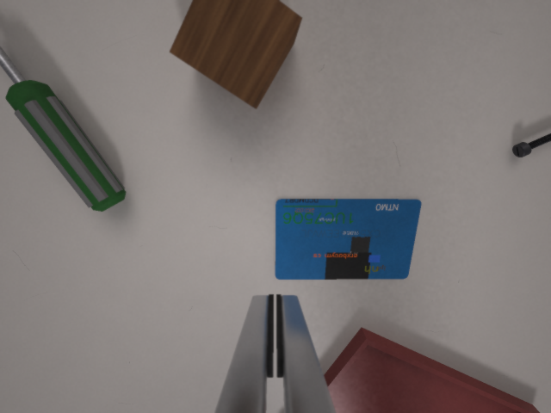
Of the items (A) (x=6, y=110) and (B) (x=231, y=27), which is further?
(A) (x=6, y=110)

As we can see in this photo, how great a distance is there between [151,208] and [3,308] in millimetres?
127

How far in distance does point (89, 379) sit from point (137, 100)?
0.202m

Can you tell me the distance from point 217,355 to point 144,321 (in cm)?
5.7

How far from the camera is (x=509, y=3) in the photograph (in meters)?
0.129

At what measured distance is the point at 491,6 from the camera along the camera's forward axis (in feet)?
0.425

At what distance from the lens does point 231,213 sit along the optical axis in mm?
160

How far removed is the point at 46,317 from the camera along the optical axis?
0.181 metres

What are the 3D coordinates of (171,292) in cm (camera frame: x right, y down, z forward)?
(-6.8, 5.7, 17.7)

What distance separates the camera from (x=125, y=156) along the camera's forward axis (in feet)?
0.488

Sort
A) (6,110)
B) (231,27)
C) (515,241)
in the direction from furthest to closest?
(515,241) > (6,110) > (231,27)

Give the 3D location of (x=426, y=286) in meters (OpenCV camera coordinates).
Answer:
(0.100, 0.053, 0.178)

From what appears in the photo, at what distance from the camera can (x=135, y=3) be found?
127 mm

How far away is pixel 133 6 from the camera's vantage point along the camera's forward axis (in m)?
0.127

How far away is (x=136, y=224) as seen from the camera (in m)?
0.162

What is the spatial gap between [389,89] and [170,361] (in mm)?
226

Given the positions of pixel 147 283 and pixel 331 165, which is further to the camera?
pixel 147 283

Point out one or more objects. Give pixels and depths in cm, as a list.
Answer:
- block (238,43): 10.1 cm
- screwdriver (62,139): 12.8 cm
- bolt (526,147): 14.4 cm
- card (345,238): 16.6 cm
